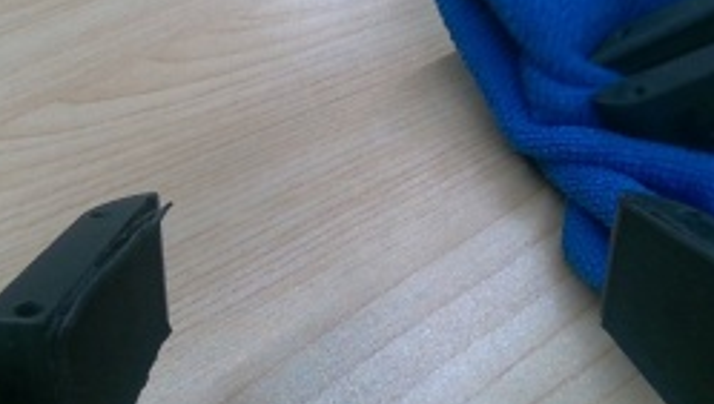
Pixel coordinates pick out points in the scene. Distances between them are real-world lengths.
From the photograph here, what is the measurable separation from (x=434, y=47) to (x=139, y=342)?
0.14 m

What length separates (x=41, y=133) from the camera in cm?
17.1

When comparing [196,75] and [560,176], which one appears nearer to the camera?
[560,176]

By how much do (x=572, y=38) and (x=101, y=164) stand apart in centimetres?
12.5

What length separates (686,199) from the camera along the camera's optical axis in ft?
0.45

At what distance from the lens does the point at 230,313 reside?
0.14 meters

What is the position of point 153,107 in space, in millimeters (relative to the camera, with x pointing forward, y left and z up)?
(178, 59, 28)

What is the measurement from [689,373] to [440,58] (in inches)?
5.03

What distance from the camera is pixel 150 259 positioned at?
8.9 cm

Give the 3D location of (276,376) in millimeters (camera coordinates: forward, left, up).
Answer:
(138, 18, -39)

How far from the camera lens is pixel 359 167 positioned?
168 mm

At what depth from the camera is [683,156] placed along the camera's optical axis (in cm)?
13.9

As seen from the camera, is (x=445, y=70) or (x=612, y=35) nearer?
(x=612, y=35)

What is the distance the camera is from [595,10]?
149 mm

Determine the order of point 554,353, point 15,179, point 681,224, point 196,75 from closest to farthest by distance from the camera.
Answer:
point 681,224
point 554,353
point 15,179
point 196,75

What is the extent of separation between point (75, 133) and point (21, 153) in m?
0.02

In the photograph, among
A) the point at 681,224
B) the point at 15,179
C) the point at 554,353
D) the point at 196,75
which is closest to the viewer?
the point at 681,224

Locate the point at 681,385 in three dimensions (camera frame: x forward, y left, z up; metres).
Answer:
(0.084, -0.042, -0.024)

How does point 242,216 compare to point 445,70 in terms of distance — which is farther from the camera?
point 445,70

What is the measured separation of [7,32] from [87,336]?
6.40 inches

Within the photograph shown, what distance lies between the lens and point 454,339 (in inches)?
5.66

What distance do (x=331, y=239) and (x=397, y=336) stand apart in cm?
2.9

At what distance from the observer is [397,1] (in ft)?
0.67
